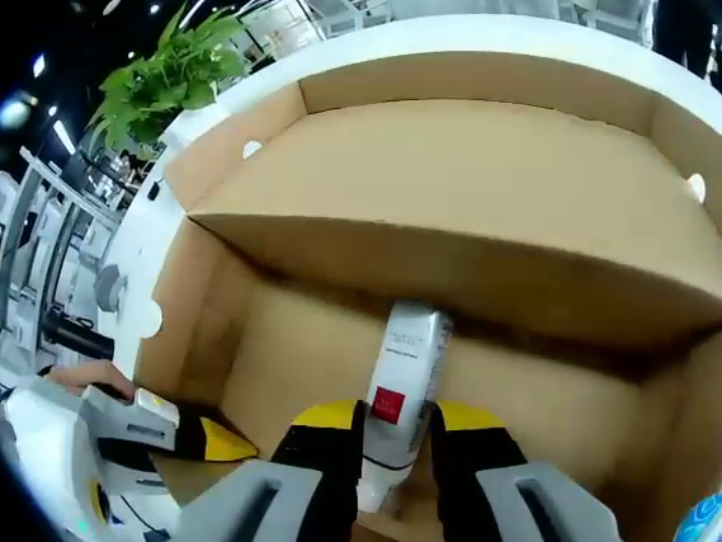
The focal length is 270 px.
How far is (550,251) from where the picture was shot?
0.210ft

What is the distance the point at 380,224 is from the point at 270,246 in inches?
3.57

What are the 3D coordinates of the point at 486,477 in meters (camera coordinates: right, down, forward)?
(0.032, 0.055, 0.049)

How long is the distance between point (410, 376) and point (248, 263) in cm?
15.8

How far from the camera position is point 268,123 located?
194 mm

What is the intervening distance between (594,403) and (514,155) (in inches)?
5.36

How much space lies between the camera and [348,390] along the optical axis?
0.504ft

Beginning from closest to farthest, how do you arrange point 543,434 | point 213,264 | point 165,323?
point 543,434 → point 165,323 → point 213,264

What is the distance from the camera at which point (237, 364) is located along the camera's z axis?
0.660 feet

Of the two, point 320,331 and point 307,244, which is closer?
point 307,244

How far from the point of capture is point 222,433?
5.92 inches

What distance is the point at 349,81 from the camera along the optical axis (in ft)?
0.603

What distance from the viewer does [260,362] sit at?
0.191 m

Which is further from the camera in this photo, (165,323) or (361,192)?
(165,323)

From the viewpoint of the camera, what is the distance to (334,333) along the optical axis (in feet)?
0.570

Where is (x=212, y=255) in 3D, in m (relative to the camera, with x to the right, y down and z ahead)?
(-0.111, -0.012, 0.179)

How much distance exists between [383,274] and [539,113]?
5.56 inches

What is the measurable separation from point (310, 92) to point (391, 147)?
0.148 metres

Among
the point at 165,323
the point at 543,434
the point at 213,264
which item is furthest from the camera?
the point at 213,264

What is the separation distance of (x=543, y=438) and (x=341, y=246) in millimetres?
145

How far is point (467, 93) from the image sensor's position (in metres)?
0.148

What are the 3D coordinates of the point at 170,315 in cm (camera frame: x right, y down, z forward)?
(-13.4, 2.9, 15.1)

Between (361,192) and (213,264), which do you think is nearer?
(361,192)
